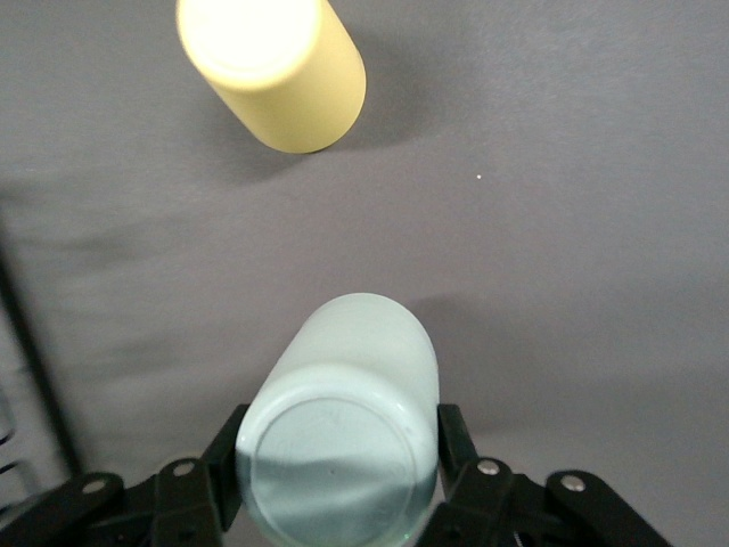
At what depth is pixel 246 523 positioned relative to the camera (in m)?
0.28

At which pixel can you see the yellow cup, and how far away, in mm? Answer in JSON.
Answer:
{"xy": [279, 68], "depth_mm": 172}

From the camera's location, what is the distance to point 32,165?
266 mm

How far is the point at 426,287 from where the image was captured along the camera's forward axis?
0.845 ft

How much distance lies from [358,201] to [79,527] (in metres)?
0.20

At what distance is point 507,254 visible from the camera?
25.3 cm

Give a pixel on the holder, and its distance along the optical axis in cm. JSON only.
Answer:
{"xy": [25, 343], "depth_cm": 27.6}

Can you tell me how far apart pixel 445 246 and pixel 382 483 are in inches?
6.26

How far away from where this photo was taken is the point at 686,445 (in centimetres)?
25.6

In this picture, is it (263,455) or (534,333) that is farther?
(534,333)

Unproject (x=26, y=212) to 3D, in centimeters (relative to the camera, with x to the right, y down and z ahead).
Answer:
(-21.0, -3.9, 26.9)

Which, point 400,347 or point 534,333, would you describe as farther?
point 534,333

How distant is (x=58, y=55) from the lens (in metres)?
0.26

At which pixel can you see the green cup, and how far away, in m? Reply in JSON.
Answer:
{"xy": [343, 450], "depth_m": 0.120}

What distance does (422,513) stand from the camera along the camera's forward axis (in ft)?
0.40

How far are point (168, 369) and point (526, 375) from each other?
0.714ft

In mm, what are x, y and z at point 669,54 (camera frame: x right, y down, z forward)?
(164, -121, 238)

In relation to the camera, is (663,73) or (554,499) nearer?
(554,499)

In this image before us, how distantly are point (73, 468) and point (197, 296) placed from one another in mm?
140

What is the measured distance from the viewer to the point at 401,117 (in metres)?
0.25
